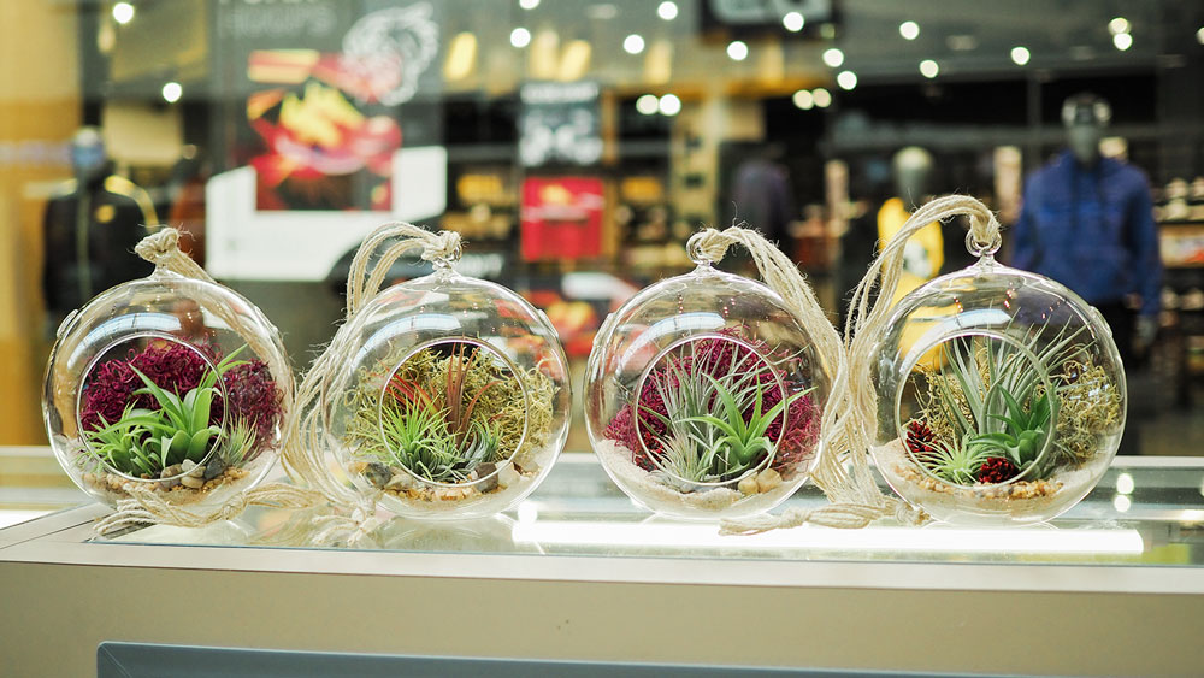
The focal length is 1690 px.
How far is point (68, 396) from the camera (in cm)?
74.0
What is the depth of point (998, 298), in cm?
70.3
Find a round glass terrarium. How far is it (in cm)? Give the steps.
Location: (997, 396)
Endpoints: (990, 254), (992, 522)
Size in pixels = √((992 − 990)² + (522 − 254)²) = 268 px
Actual size ≈ 10.9 cm
Distance from the camera = focal length × actual size ÷ size in pixels = 1690 × 10.9 ÷ 268 = 68.7 cm
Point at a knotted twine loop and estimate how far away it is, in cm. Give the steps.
Location: (860, 388)
Endpoints: (814, 523), (939, 198)
Size in pixels = √((939 − 814)² + (523 − 198)²) = 348 px
Actual size ≈ 15.0 cm
Distance from the camera = focal length × actual size ÷ size in pixels = 1690 × 15.0 ÷ 348 = 72.8 cm
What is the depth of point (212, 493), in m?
0.739
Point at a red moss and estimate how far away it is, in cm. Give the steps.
Location: (718, 366)
Endpoints: (612, 419), (812, 400)
Size in pixels = √((812 − 612)² + (419 − 400)²) = 201 px
Actual size ≈ 8.4 cm
Distance from the camera = focal length × actual size ÷ size in pixels = 1690 × 8.4 ÷ 201 = 70.6 cm
